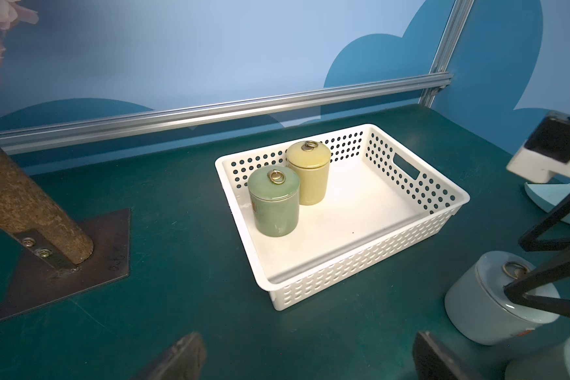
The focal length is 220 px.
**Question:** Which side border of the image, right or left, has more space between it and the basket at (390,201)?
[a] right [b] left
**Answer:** b

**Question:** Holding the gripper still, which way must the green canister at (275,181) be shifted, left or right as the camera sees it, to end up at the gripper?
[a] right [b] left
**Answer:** a

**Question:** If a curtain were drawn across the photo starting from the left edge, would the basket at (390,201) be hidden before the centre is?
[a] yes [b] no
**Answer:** b

